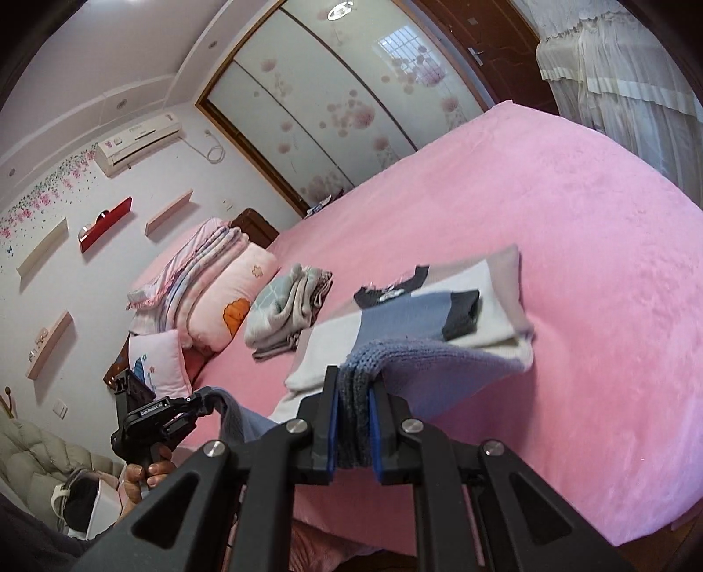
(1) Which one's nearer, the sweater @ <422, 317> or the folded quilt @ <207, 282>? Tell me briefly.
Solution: The sweater, it seems.
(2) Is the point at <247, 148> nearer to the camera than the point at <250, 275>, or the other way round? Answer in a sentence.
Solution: Pretty sure it's the point at <250, 275>.
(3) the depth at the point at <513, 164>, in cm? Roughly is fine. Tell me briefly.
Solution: 53 cm or so.
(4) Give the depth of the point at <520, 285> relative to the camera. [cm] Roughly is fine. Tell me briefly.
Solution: Roughly 32 cm.
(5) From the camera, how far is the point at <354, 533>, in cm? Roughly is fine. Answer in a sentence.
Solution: The camera is 23 cm from the point at <354, 533>.
